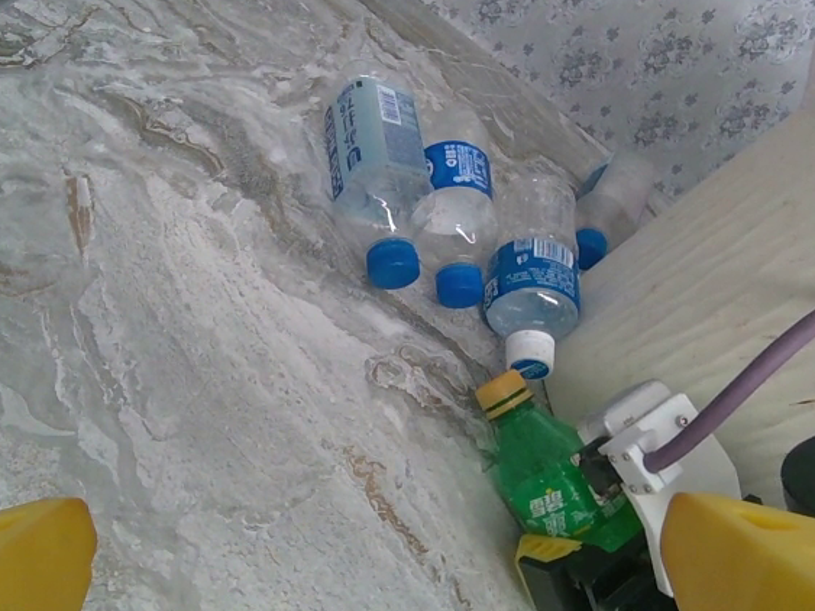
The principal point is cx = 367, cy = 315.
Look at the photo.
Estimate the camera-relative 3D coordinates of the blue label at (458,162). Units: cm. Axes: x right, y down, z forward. (6.3, -10.5, 39.2)
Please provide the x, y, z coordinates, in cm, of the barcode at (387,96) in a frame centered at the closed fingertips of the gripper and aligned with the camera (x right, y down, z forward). (1.2, -18.2, 28.9)
